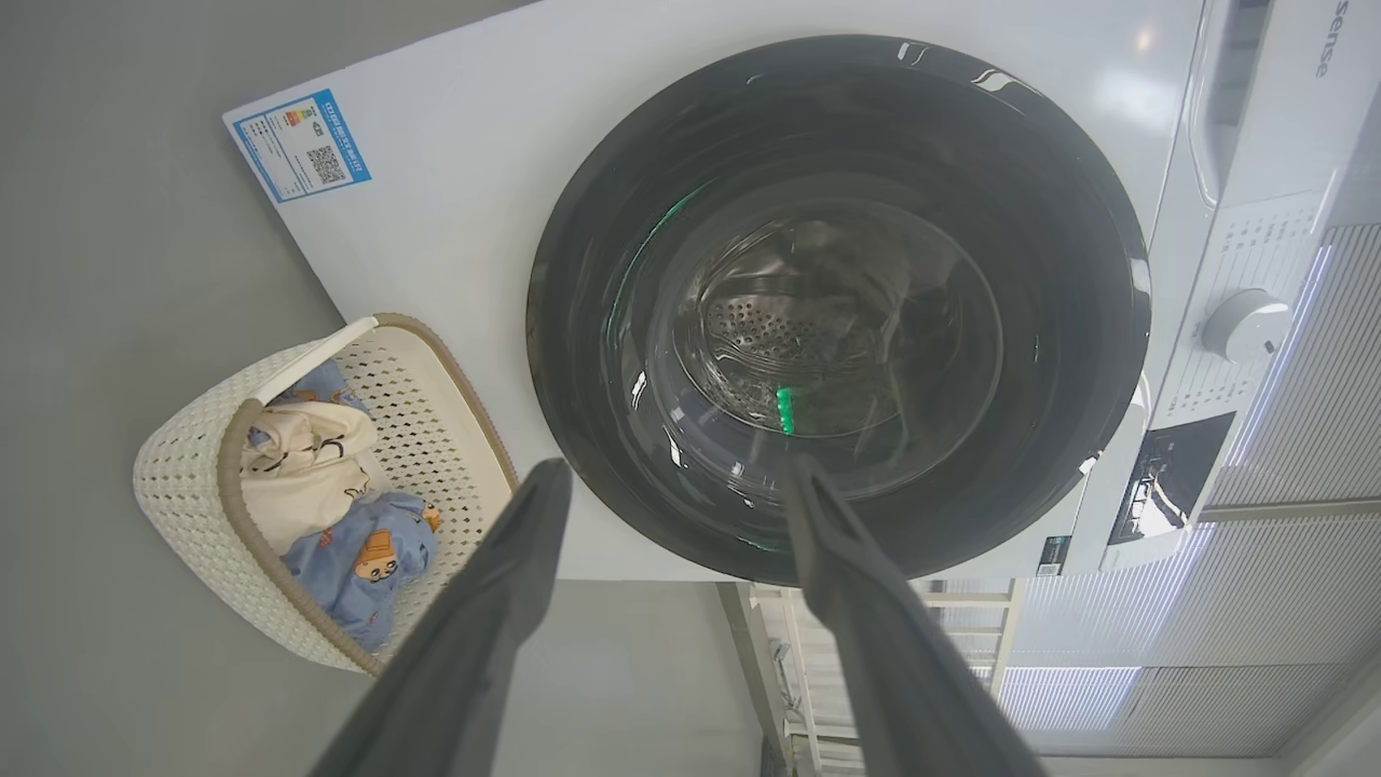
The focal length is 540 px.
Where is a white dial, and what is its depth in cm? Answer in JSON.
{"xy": [1246, 325], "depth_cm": 37.9}
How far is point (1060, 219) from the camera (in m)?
0.346
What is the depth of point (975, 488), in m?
0.472
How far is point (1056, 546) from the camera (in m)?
0.535
